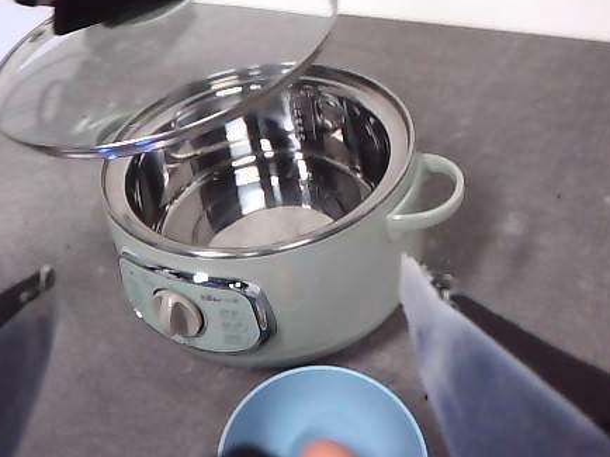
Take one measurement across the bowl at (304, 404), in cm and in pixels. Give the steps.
Actual size ≈ 11.1 cm
Opposite edges: (241, 400), (427, 453)
Size in the image = √((427 − 241)² + (453 − 400)²) = 193 px
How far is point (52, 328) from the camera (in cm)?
12.3
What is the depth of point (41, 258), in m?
0.616
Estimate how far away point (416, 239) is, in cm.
45.6
